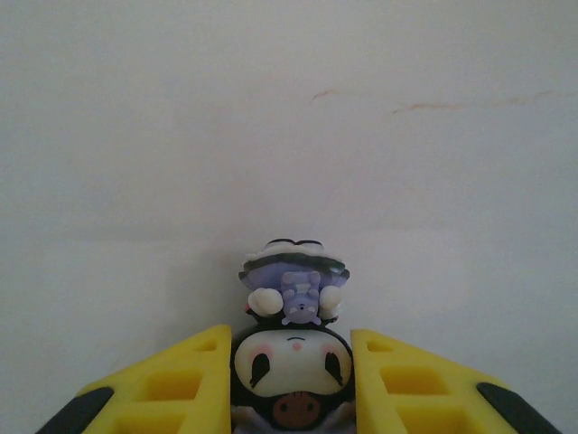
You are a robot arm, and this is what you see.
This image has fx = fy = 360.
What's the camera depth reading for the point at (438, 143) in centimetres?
14.1 centimeters
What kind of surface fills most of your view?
A plain, pale surface with faint reddish marks
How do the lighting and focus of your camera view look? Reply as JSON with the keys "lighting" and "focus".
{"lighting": "dim and soft", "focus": "slightly soft"}
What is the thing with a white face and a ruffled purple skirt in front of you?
It is a small cartoon character figurine.
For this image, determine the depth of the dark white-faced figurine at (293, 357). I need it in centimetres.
7.8 centimeters
